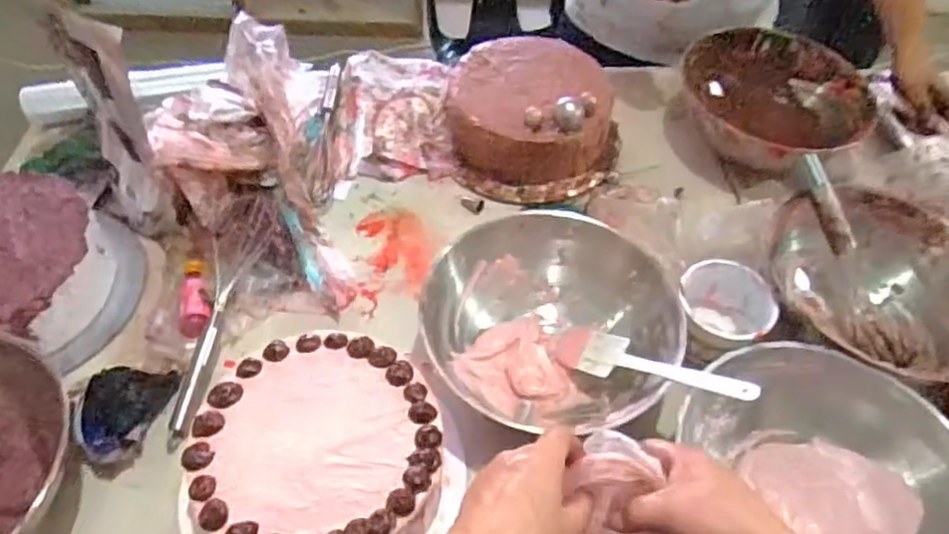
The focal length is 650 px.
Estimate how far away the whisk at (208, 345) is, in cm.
66.9
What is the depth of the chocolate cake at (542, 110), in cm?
84.6
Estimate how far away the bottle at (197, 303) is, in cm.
68.4
